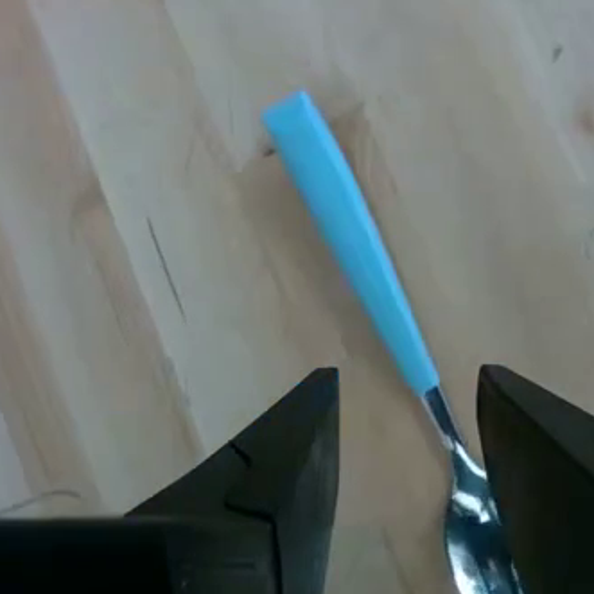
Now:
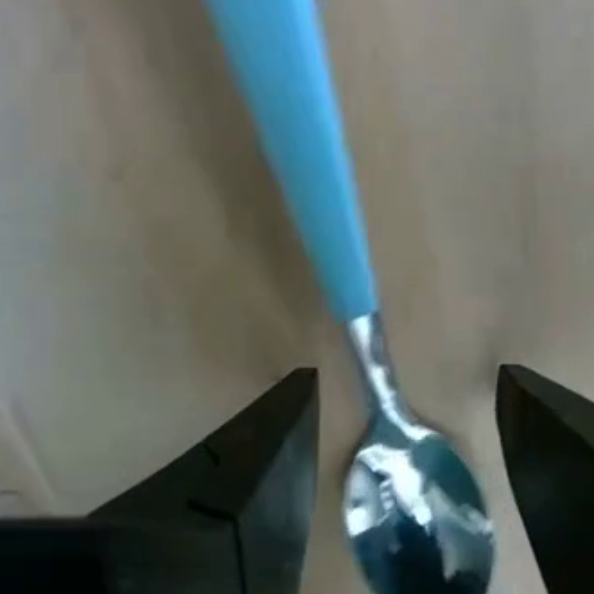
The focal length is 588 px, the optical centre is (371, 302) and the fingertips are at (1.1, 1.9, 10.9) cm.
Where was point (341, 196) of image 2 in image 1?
[393, 295]
